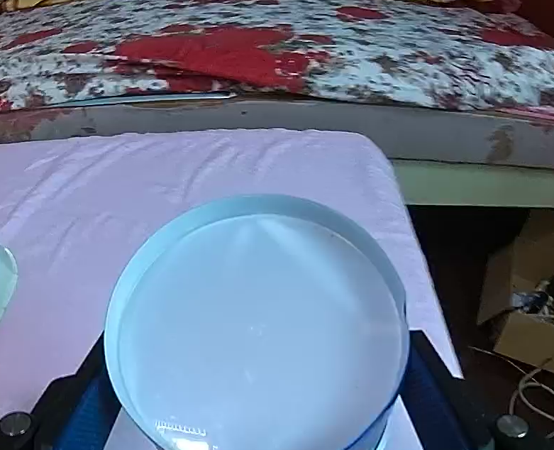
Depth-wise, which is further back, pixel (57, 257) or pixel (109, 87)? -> Pixel (109, 87)
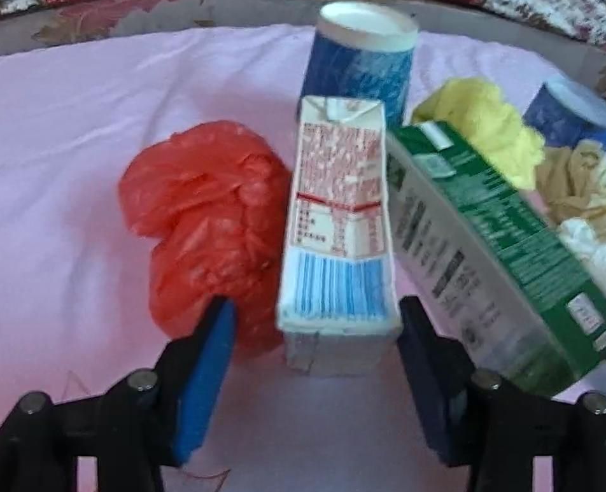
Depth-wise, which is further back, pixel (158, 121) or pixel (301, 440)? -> Pixel (158, 121)
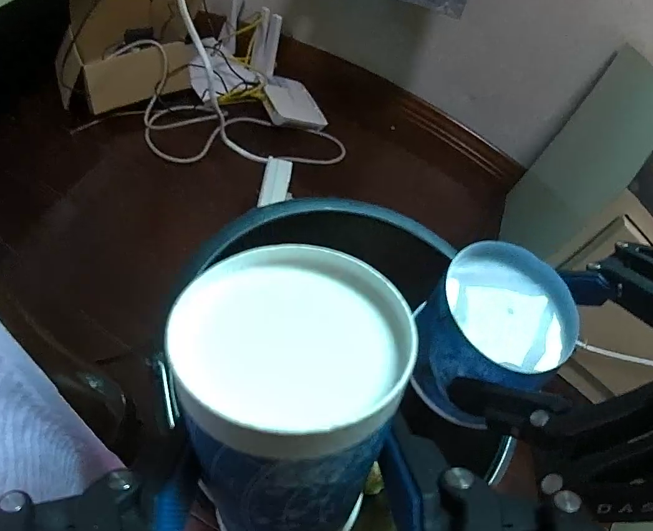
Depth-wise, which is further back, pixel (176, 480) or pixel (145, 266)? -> Pixel (145, 266)
